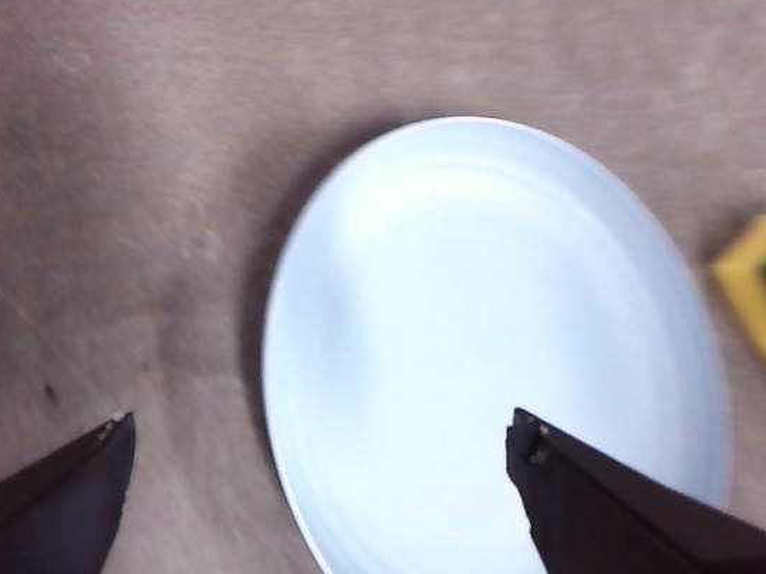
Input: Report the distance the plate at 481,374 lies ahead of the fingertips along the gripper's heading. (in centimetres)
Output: approx. 11.4 cm
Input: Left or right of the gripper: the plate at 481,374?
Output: right
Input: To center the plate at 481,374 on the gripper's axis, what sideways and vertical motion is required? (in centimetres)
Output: right by 6.3 cm and down by 4.5 cm
